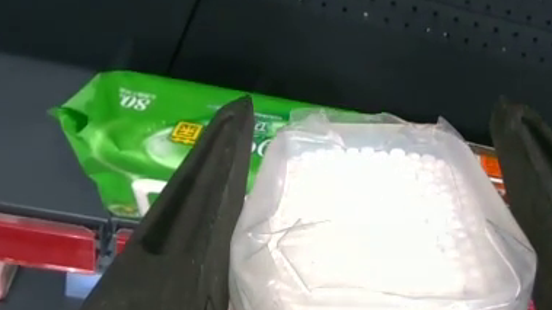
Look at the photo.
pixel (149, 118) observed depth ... 29.5 centimetres
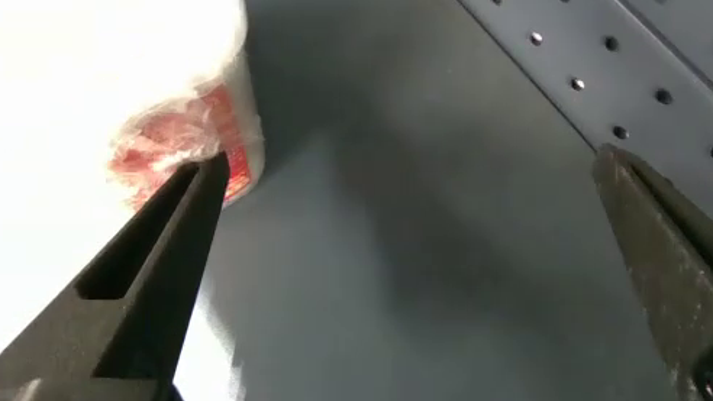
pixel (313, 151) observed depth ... 16.8 centimetres
